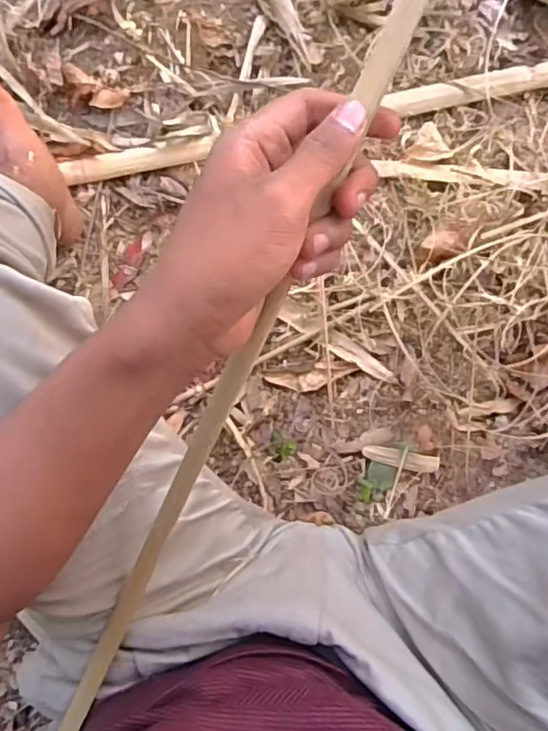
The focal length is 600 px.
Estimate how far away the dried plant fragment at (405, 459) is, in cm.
65.9
